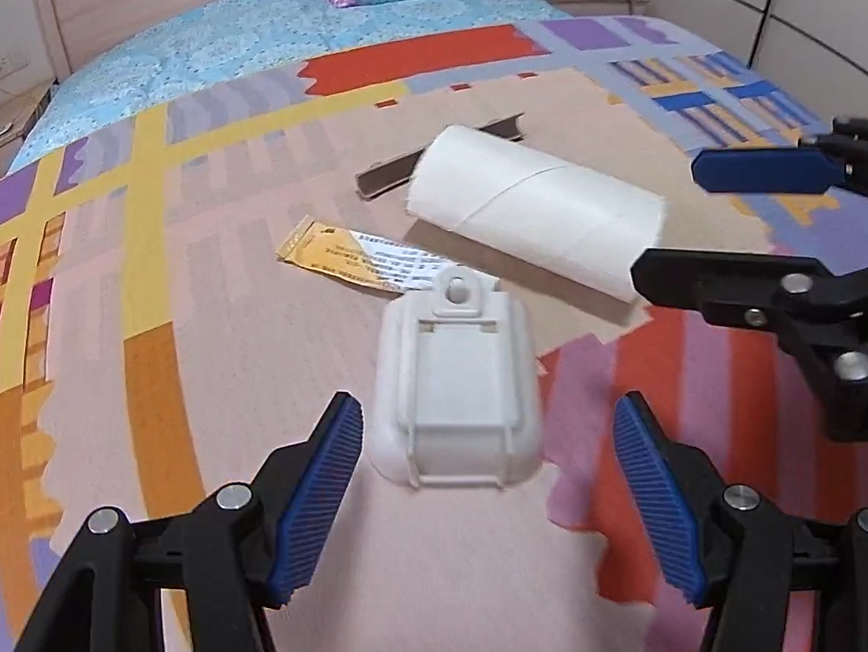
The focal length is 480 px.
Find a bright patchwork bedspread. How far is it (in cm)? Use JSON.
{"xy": [85, 342], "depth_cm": 15.2}
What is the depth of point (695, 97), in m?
0.321
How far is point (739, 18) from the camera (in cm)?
149.5
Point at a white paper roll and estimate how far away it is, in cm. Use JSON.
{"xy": [540, 216], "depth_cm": 17.8}
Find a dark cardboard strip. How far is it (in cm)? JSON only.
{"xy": [391, 177], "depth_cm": 22.2}
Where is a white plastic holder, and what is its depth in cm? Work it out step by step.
Location: (457, 389)
Edges: (376, 375), (537, 375)
Size in pixels = 537 - 376 = 161 px
True size ≈ 5.0 cm
Depth = focal length · true size / size in pixels = 480 · 5.0 / 161 = 14.9 cm
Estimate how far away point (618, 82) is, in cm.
32.1
